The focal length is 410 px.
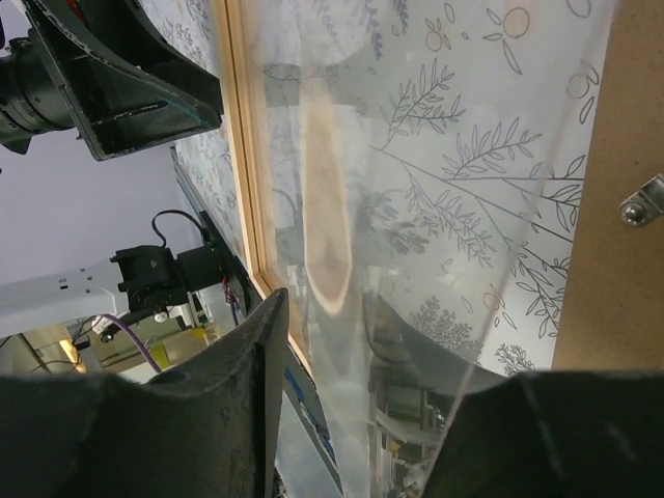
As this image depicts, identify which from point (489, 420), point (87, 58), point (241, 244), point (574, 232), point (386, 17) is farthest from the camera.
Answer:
point (241, 244)

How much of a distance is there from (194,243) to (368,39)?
33.32 inches

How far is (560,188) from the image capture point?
0.120 m

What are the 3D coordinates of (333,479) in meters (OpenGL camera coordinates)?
(0.004, -0.266, -0.468)

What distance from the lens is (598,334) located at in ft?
0.399

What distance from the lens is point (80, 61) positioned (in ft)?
0.833

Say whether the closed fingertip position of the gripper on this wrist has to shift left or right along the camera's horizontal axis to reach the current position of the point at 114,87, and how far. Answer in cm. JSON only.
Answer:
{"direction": "left", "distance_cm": 13.9}

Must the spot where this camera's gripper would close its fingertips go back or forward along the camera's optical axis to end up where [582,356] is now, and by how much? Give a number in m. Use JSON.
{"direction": "back", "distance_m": 0.021}

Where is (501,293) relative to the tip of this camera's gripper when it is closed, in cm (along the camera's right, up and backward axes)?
(6.7, 0.1, -0.4)

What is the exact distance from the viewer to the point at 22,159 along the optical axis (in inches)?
26.85

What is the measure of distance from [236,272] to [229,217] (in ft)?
0.285

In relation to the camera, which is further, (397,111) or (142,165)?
(142,165)

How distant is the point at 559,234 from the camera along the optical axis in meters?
0.125

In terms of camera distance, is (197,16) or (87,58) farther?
(197,16)

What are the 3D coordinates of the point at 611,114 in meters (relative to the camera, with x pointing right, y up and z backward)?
(0.070, 0.034, -0.100)

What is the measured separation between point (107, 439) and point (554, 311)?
13.9 centimetres

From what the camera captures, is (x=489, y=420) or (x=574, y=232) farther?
(x=574, y=232)

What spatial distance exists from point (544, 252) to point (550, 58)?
58mm

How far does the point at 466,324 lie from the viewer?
177 mm

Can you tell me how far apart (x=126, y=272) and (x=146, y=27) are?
1.089ft

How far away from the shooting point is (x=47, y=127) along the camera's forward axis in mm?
308

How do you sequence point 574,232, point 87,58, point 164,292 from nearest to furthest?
1. point 574,232
2. point 87,58
3. point 164,292

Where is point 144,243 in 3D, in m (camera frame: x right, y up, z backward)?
(-0.410, 0.016, -0.895)

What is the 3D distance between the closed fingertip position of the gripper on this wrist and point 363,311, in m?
0.114

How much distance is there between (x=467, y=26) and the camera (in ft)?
0.426

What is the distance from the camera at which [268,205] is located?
368mm

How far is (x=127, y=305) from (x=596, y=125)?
560mm
